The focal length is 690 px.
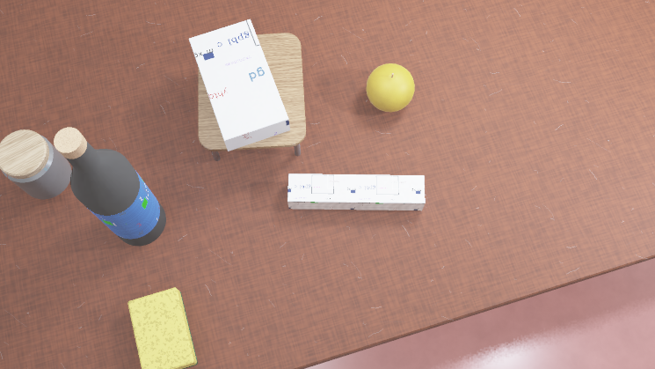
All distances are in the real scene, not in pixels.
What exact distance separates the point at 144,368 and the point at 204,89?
39.9cm

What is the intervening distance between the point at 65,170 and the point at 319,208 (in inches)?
14.91

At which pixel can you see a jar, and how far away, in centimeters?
(33,164), 94.6 centimeters

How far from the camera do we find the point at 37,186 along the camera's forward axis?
97.8 cm

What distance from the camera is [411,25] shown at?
1.132m

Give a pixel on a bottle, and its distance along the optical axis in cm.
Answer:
(112, 189), 82.2 cm

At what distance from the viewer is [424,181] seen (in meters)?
1.003

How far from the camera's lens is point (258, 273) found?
994mm

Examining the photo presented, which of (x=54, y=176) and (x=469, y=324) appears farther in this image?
(x=469, y=324)

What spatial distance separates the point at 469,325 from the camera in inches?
68.65

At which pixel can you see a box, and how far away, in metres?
[356,192], 0.997 metres

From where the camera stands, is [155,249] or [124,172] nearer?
[124,172]

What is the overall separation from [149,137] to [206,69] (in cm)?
16.5

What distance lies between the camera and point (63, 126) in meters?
1.074

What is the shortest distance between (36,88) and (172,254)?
0.360m

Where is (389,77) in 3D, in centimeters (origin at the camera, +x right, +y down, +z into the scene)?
(9.1, -15.9, 102.4)

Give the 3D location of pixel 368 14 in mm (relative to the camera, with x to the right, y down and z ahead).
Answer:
(68, -280, 1140)

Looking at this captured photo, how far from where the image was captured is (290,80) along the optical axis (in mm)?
1013

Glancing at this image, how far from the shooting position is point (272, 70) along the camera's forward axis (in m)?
1.019

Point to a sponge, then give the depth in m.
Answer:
(162,333), 0.934 m
